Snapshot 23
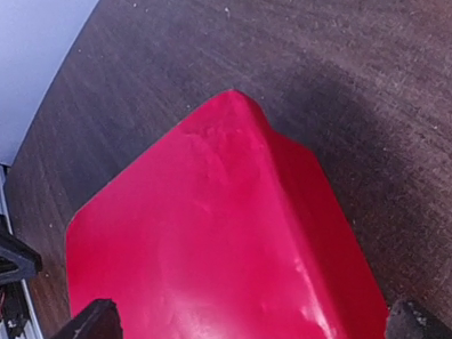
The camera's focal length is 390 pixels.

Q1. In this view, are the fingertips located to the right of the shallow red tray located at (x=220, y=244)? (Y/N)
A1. Y

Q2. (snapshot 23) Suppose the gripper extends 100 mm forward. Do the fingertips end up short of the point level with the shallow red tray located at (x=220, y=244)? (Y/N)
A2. N

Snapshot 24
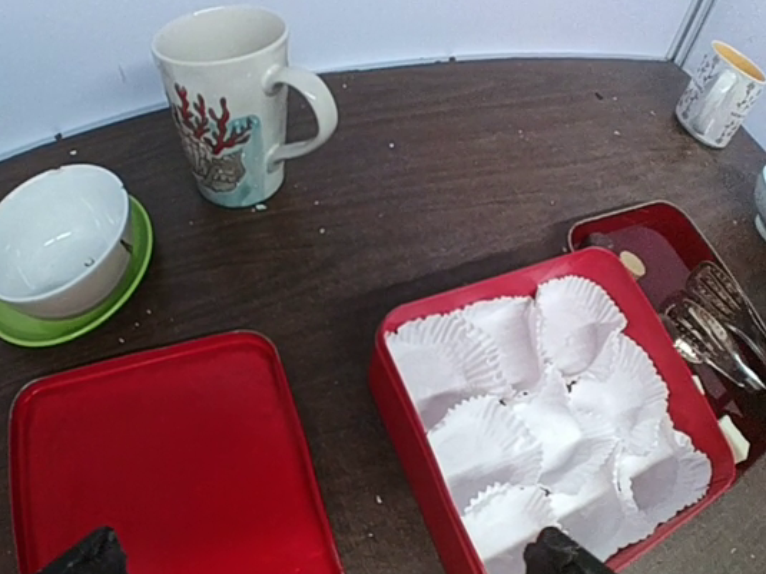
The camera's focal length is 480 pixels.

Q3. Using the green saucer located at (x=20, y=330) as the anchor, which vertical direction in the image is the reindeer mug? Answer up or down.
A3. Up

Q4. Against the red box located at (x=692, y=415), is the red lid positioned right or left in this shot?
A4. Left

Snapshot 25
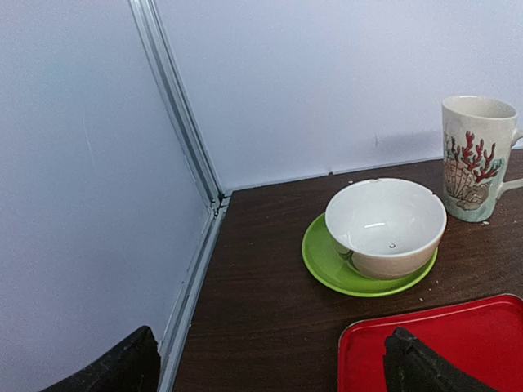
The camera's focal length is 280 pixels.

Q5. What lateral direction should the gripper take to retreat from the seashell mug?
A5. Left

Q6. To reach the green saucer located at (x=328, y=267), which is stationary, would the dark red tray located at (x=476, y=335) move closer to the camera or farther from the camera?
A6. Farther

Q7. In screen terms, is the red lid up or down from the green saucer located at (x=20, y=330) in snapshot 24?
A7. Down

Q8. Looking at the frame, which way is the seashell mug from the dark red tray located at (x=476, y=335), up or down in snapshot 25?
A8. Up

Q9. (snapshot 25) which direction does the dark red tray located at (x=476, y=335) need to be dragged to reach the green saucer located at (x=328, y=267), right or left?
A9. Left

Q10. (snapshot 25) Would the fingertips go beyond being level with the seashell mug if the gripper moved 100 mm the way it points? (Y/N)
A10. N

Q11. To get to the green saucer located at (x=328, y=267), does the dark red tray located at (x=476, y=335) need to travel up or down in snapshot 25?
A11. Up

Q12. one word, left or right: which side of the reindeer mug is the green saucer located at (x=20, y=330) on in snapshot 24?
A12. Left

